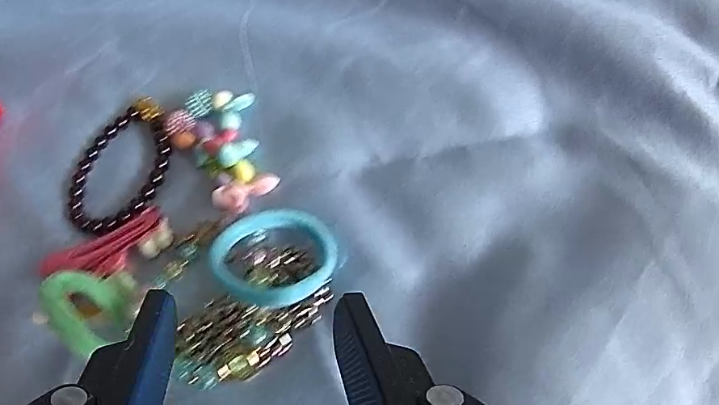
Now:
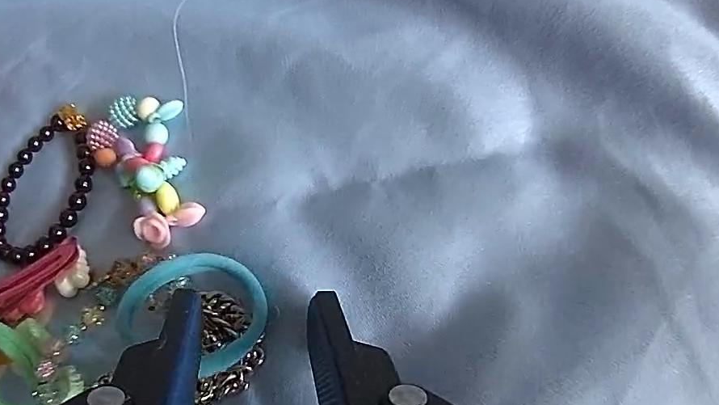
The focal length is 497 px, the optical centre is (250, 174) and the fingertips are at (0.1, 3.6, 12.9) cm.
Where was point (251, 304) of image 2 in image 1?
[321, 251]
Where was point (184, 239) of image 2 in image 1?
[259, 204]
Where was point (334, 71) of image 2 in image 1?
[383, 71]
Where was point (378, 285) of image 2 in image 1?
[424, 235]
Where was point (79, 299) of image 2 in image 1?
[163, 257]
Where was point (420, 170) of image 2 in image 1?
[455, 148]
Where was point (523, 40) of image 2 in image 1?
[536, 48]
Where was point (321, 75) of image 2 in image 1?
[372, 74]
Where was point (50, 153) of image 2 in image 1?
[126, 139]
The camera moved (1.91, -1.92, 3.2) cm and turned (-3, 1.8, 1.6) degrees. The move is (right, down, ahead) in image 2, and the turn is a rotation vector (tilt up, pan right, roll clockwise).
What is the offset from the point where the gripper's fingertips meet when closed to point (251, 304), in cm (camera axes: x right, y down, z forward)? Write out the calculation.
Match in image 1: (321, 251)
Lens distortion: small
Corrected for the turn = (321, 251) rotated by (3, -1.8, -1.6) degrees = (306, 223)
Parallax in y = 223 - 304 = -81 px
Pixels from centre = 223 - 174 = 49 px
Depth = (focal length * move down - pixels from centre * move ahead) / parallax = (497 * (-1.92) - 49 * 3.2) / (-81) = (-954.24 - 156.8) / (-81) = -1111.04 / (-81) = 13.7 cm
Right of the camera = (x - centre x) * depth / focal length = (251 - 250) * 13.7 / 497 = 0.0 cm
Down from the camera = (y - centre y) * depth / focal length = (304 - 174) * 13.7 / 497 = 3.6 cm
Offset = (right, down, depth) - fingertips = (0.0, 3.6, 13.7) - (0.1, 3.6, 12.9) = (-0.1, 0.0, 0.8) cm
Is that point where the fingertips would close? maybe
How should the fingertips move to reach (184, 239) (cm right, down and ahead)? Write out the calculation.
Match in image 1: (259, 204)
Lens distortion: small
Corrected for the turn = (259, 204) rotated by (3, -1.8, -1.6) degrees = (244, 178)
Parallax in y = 178 - 239 = -61 px
Pixels from centre = 178 - 174 = 4 px
Depth = (focal length * move down - pixels from centre * move ahead) / parallax = (497 * (-1.92) - 4 * 3.2) / (-61) = (-954.24 - 12.8) / (-61) = -967.04 / (-61) = 15.9 cm
Right of the camera = (x - centre x) * depth / focal length = (184 - 250) * 15.9 / 497 = -2.1 cm
Down from the camera = (y - centre y) * depth / focal length = (239 - 174) * 15.9 / 497 = 2.1 cm
Offset = (right, down, depth) - fingertips = (-2.1, 2.1, 15.9) - (0.1, 3.6, 12.9) = (-2.2, -1.5, 3.0) cm
Is that point where the fingertips would close? no
